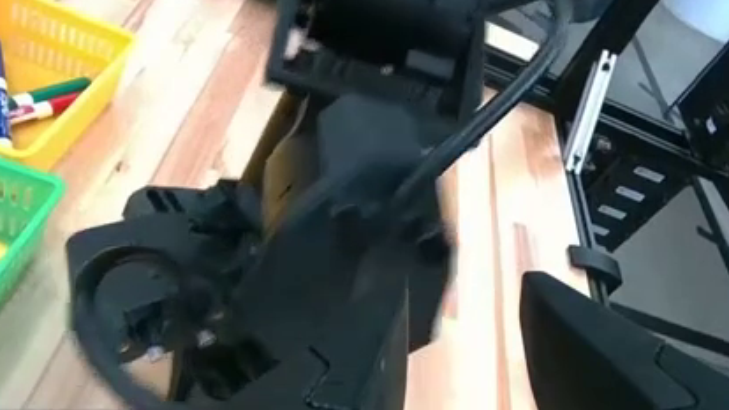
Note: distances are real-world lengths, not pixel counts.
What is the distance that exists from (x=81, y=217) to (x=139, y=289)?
21.3cm

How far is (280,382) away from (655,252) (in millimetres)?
2359

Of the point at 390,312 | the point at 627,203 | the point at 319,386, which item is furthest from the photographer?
the point at 627,203

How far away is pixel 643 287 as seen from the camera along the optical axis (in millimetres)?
1950

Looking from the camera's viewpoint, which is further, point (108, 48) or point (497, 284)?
point (497, 284)

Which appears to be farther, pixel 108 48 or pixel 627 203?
pixel 627 203

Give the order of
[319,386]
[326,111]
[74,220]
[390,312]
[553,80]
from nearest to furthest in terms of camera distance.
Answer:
[319,386] < [390,312] < [326,111] < [74,220] < [553,80]

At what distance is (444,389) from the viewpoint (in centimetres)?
40.8

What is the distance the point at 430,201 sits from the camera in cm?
16.2

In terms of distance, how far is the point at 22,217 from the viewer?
359mm

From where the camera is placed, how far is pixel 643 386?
2.40 inches

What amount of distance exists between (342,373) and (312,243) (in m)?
0.10

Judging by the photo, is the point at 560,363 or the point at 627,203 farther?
the point at 627,203

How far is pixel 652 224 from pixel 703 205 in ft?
1.53

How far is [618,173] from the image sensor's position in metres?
0.78

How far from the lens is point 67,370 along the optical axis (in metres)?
0.34

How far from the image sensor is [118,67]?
43.8 cm

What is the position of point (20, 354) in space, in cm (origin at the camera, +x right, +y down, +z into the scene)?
(-18.9, 8.3, 33.2)

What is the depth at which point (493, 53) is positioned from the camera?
748 mm

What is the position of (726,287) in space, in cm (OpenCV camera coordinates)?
(143.6, 32.9, 212.9)

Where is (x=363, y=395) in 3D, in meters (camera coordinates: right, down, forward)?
(0.000, 0.021, 0.062)

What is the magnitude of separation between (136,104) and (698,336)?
1.99 m

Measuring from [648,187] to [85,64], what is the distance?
27.97 inches
